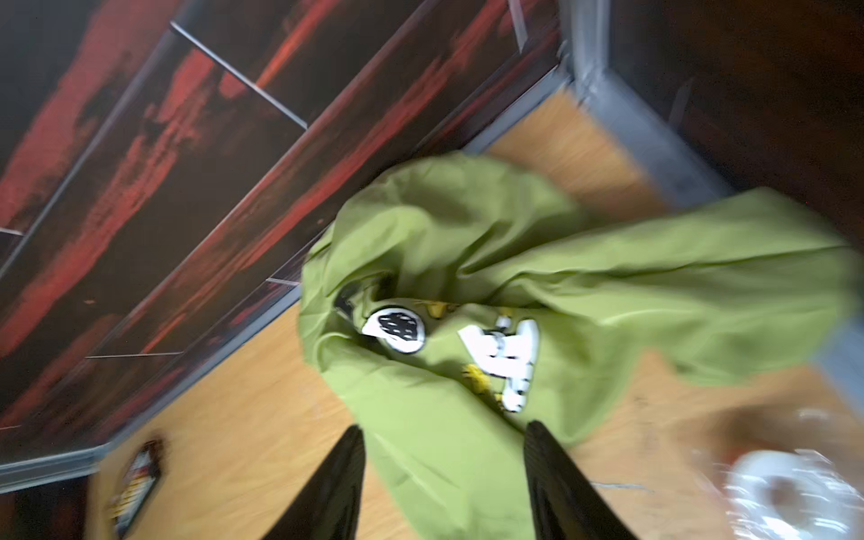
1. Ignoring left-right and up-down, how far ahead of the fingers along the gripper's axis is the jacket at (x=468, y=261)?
Close to 17.9 cm.
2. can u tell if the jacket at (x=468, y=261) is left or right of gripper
right
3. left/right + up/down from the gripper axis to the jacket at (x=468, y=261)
It's 2.9 cm to the right and 2.9 cm down in the gripper's frame.
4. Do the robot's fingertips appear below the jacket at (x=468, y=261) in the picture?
Yes.
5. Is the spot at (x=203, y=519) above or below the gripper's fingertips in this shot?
The spot at (x=203, y=519) appears below the gripper's fingertips in the shot.
